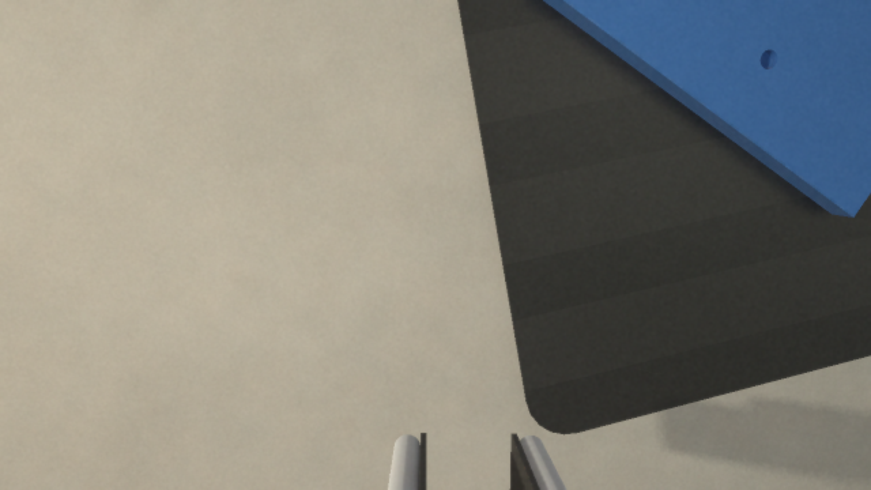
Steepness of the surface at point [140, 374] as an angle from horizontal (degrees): 0 degrees
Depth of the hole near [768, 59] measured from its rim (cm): 0.3 cm
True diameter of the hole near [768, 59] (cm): 0.6 cm
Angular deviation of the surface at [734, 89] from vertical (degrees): 90 degrees
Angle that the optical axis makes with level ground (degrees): 76 degrees
